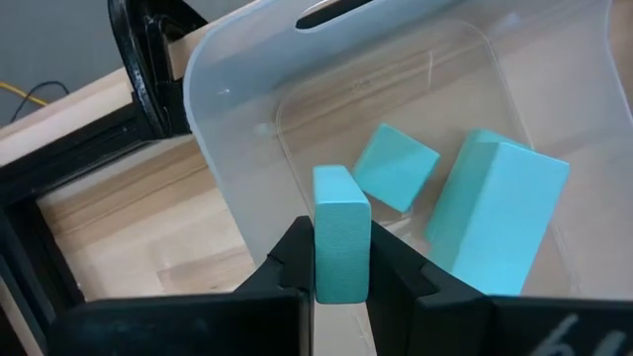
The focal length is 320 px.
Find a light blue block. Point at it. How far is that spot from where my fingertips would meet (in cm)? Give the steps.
Where the fingertips would meet: at (348, 237), depth ≈ 11.0 cm
Light blue block: at (341, 203), depth ≈ 8.6 cm
Forward = object depth − fingertip depth = 8.6 − 11.0 = -2.4 cm
Right of the fingertips ≈ -0.4 cm
Down from the fingertips ≈ -1.3 cm
Straight-line distance = √(forward² + right² + down²) = √((-2.4)² + (-0.4)² + (-1.3)²) = 2.8 cm
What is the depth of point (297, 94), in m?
0.17
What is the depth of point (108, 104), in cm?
17.9
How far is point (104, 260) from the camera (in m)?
0.19
